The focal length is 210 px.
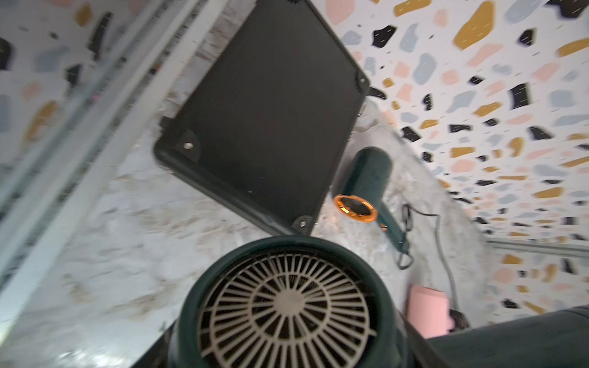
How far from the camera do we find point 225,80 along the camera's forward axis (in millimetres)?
227

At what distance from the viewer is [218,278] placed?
0.075 m

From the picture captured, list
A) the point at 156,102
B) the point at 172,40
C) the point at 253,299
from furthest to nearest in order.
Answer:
the point at 172,40, the point at 156,102, the point at 253,299

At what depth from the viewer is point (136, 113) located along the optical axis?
9.43 inches

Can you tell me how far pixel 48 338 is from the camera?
0.191 meters

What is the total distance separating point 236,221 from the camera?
0.287 m

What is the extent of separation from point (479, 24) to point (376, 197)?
0.886 ft

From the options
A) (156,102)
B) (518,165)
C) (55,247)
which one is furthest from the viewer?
(518,165)

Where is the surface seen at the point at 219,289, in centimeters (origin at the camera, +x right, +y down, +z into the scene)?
(-2.5, 3.2, 7.2)

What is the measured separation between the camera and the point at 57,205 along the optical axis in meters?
0.204

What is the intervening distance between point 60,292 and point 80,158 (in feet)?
0.409

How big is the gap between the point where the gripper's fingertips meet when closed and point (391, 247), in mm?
451

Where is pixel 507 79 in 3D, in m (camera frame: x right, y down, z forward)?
(0.358, -0.173, 0.340)

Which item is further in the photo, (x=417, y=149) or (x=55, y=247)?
(x=417, y=149)

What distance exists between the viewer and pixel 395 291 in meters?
0.473

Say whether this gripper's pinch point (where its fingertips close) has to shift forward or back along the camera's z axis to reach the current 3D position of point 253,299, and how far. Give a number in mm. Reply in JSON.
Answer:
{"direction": "back", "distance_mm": 25}

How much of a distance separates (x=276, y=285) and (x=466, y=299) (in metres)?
0.892

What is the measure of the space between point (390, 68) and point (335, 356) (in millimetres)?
463

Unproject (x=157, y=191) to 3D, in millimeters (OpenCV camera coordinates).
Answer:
(-156, 0, 241)

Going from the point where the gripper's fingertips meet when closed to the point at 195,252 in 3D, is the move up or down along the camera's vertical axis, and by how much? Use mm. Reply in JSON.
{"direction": "down", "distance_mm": 21}

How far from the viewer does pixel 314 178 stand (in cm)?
28.7

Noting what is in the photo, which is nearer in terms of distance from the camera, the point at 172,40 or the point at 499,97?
the point at 172,40

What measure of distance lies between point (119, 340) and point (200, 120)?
0.764 feet

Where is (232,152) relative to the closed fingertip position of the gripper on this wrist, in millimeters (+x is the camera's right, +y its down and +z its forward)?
(-65, -90, 132)

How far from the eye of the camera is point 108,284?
0.215 metres

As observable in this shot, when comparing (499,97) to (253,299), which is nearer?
(253,299)

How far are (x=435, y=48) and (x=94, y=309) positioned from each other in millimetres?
564
